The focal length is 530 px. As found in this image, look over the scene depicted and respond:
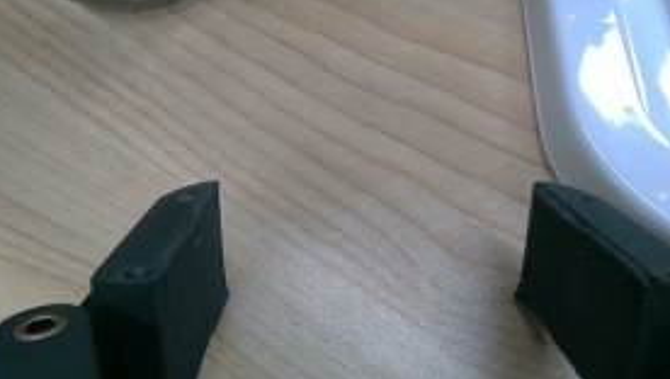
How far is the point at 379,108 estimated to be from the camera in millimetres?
129

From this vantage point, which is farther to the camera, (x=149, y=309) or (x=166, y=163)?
(x=166, y=163)

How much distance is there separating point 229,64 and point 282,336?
7.2cm

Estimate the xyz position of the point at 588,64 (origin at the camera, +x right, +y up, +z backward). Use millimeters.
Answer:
(58, 29, -121)

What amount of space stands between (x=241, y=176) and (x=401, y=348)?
51mm

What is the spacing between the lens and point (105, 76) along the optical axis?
0.13 metres

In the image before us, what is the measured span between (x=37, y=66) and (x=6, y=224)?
4.6cm

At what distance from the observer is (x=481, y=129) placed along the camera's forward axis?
0.414 ft

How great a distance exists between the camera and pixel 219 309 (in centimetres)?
10.0

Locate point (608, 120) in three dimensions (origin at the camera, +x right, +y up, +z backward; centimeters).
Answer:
(5.8, 1.5, -11.3)

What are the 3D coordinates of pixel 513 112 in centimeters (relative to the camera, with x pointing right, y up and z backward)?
(4.4, 1.9, -12.9)

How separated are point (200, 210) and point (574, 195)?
5.9cm

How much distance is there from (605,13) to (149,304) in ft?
0.41

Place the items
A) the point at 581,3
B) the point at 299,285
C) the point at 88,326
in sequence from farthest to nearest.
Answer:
the point at 581,3 → the point at 299,285 → the point at 88,326

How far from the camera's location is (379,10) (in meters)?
0.15

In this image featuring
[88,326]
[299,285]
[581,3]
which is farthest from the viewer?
[581,3]

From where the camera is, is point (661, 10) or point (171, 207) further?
point (661, 10)

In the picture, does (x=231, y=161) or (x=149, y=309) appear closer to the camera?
(x=149, y=309)

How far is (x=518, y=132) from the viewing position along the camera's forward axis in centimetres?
12.6

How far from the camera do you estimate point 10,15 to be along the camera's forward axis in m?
0.14

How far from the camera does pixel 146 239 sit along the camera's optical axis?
0.07 metres

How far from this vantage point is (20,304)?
10.3 centimetres

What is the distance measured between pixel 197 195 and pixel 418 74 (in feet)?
0.24
